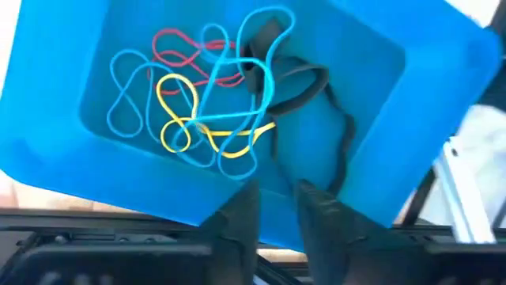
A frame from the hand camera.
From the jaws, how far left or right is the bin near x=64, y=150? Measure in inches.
For the fingers to line up with the bin near x=64, y=150, the hand should shift 5.3 inches to the left.

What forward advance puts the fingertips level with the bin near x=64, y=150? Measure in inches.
The bin near x=64, y=150 lies ahead of the gripper tips, along the gripper axis, by 2.3 inches.

